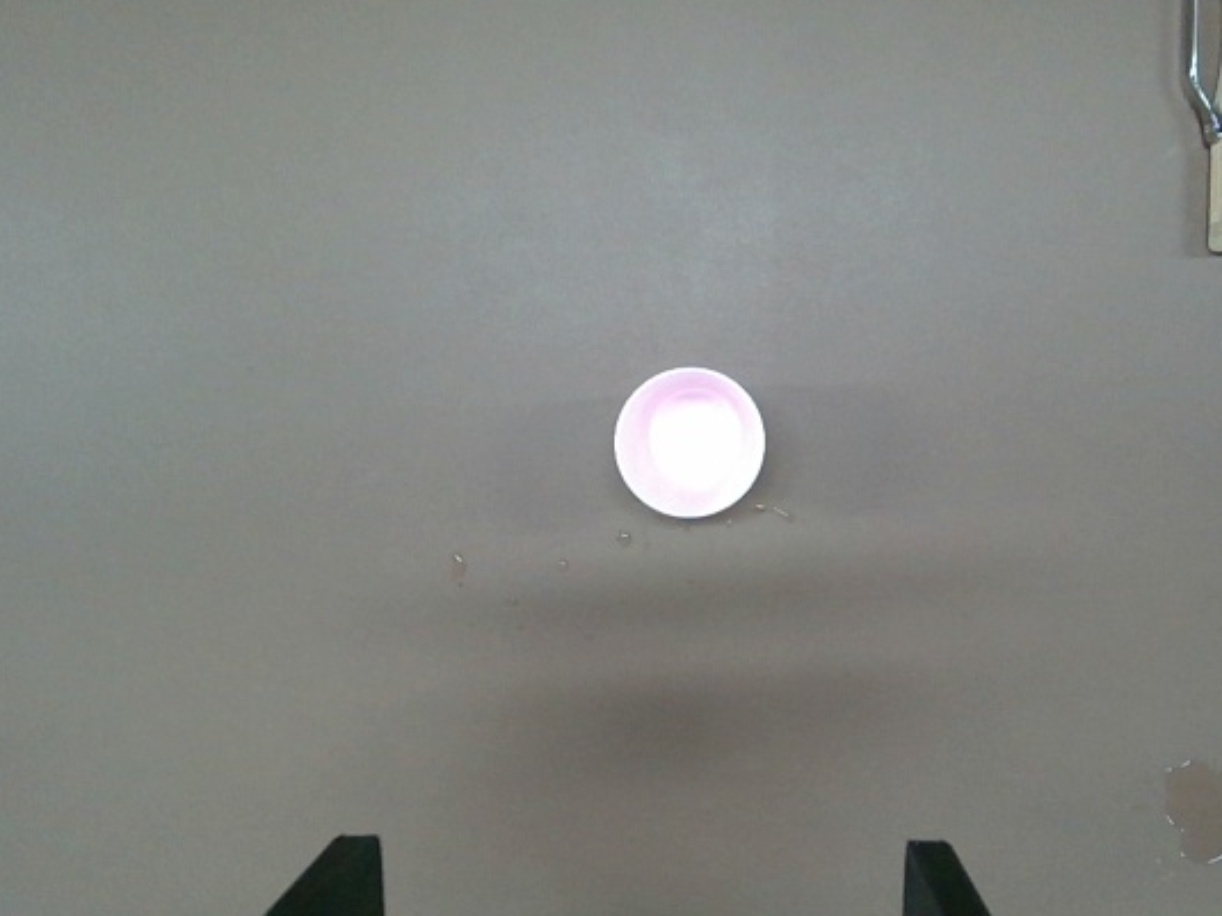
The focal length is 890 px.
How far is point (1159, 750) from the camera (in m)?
0.561
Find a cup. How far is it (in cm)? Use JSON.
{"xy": [690, 442], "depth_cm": 52.5}
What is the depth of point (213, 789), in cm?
57.2
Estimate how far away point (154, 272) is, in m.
0.520
